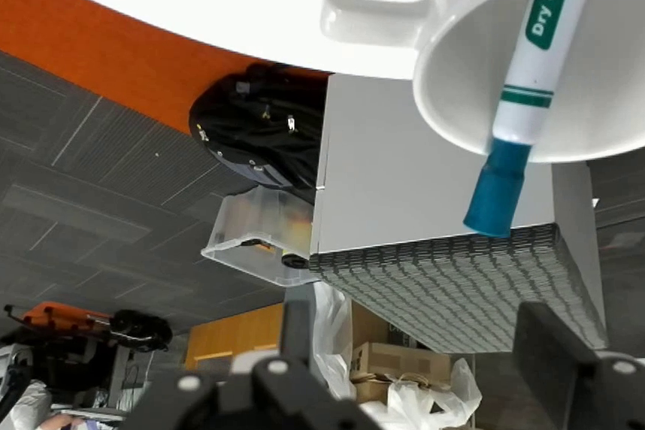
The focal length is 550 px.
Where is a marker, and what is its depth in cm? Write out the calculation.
Location: (520, 110)
Opposite edges: (498, 104), (543, 119)
Span in pixels = sqrt((543 - 498)^2 + (119 - 104)^2) = 47 px
Physical span: about 1.6 cm
Distance from the camera = focal length * physical span / span in pixels = 550 * 1.6 / 47 = 18.7 cm
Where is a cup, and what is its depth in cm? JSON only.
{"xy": [637, 96], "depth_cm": 18.5}
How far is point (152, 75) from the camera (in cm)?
151.9
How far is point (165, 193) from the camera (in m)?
2.265
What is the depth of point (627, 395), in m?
0.111
